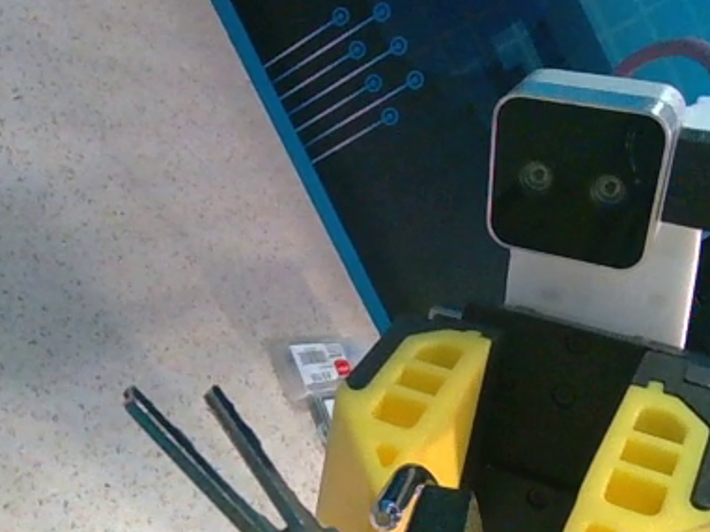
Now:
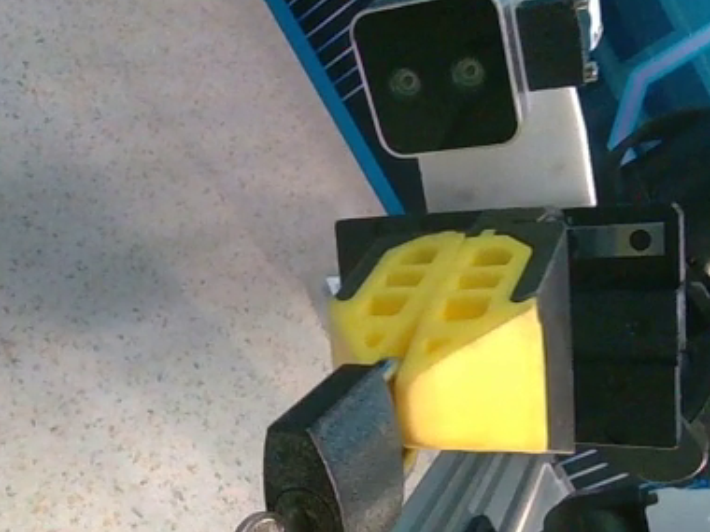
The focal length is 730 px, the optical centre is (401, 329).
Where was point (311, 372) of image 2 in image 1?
[271, 443]
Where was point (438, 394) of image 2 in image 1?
moved
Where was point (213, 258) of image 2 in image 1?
[179, 323]
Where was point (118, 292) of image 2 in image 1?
[81, 358]
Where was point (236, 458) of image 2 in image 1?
out of view
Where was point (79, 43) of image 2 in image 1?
[57, 101]
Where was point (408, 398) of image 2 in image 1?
moved
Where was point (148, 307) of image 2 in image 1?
[110, 374]
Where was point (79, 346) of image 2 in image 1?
[38, 416]
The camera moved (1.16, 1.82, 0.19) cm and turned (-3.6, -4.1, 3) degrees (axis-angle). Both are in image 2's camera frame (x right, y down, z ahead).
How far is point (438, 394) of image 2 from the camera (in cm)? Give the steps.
Match in image 1: it moved, so can't triangulate
Estimated depth ≈ 14.4 cm
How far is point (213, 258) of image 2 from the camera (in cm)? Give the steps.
Match in image 1: (179, 323)
Lens distortion: small
Without the rotation = (179, 323) rotated by (3.6, 4.1, -3) degrees = (233, 288)
Disparity in y = 288 - 258 = 30 px
Pixels from centre = 288 - 329 = -41 px
Depth = (focal length × move down - pixels from centre × move ahead) / disparity = (730 × 1.82 - (-41) × 0.19) / 30 = (1328.6 - (-7.79)) / 30 = 1336.39 / 30 = 44.5 cm
